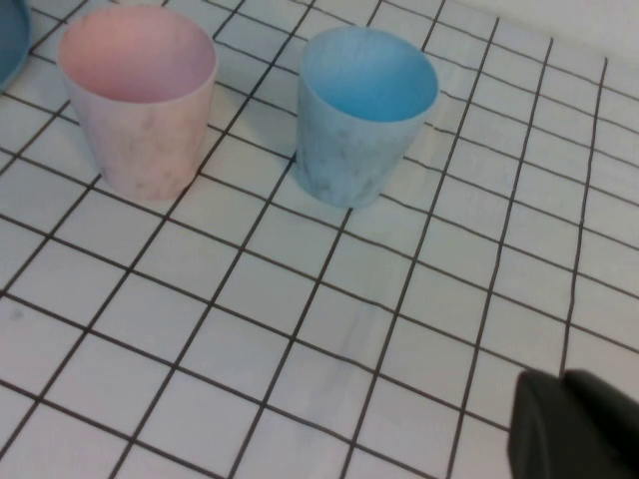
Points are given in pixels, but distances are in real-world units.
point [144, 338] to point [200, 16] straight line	273 mm.
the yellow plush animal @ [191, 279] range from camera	Yellow plush animal not visible.
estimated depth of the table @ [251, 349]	323 mm.
